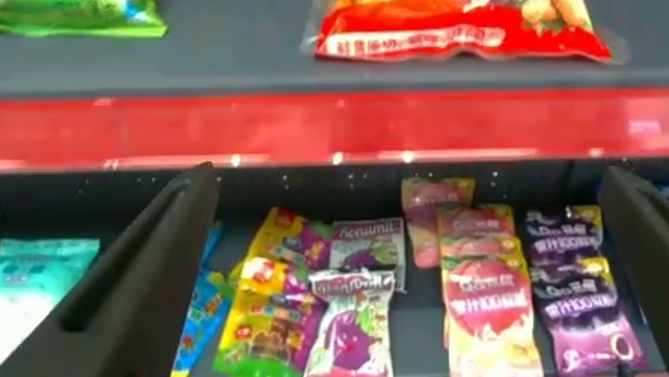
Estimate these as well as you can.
Q: So how far is the surface at [226, 314] from the surface at [597, 113]? Round it. Use a full sentence.
A: The 3D distance between the surface at [226, 314] and the surface at [597, 113] comes to 51 centimeters.
Q: So how far is the surface at [253, 340] from the surface at [122, 92]? Round it. Use a full sentence.
A: The 3D distance between the surface at [253, 340] and the surface at [122, 92] comes to 39 centimeters.
Q: So how far is the surface at [314, 127] from the surface at [151, 89]? Round it. Use a full sentence.
A: The 3D distance between the surface at [314, 127] and the surface at [151, 89] comes to 9 centimeters.
Q: the surface at [122, 92] further from lens than the surface at [207, 297]
A: No
Q: what's the gap in depth from the surface at [151, 89] to the surface at [253, 340]
Round it. Use a full sentence.
A: Along the optical axis, the surface at [253, 340] is offset behind the surface at [151, 89] by 32 centimeters.
Q: Depth estimate for the surface at [597, 113], please. Round it. Use a full sentence.
A: As far as I can tell, the surface at [597, 113] is 27 centimeters from the camera.
Q: camera to the surface at [226, 314] distance pls
Round it. Tell me briefly.
A: The scene depth at the surface at [226, 314] is 64 centimeters.
